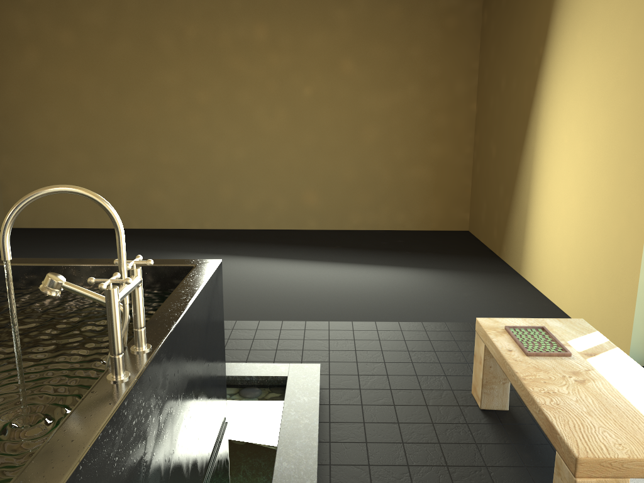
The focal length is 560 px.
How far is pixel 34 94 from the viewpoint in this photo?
6293 millimetres

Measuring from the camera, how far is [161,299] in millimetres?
2233

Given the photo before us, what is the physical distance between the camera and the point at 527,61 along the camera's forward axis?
4.66m

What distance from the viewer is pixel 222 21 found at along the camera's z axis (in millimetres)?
6110

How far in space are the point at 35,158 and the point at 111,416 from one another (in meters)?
6.14

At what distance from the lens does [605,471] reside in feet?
5.31

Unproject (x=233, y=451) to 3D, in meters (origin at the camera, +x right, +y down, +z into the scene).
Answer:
(-0.36, 0.89, 2.28)

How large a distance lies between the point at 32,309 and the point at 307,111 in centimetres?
461

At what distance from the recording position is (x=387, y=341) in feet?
11.2

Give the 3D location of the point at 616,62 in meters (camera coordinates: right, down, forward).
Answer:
(1.71, -0.99, 3.23)

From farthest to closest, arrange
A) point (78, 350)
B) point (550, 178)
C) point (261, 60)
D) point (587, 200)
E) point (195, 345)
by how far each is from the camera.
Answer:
point (261, 60) > point (550, 178) > point (587, 200) > point (195, 345) > point (78, 350)

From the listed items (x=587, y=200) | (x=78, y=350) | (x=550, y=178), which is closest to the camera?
(x=78, y=350)

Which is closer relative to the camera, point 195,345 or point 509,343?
point 195,345

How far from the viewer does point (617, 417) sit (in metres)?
1.82

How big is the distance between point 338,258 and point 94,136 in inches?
128

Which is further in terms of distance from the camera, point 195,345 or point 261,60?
point 261,60

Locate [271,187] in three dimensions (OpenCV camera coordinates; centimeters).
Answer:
(-59, -53, 649)

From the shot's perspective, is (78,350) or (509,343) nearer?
(78,350)

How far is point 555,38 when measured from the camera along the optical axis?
410 centimetres

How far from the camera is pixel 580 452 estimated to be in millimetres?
1634

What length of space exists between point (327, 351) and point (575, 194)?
1.99 m

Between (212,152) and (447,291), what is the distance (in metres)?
3.34

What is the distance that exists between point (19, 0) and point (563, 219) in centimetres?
597
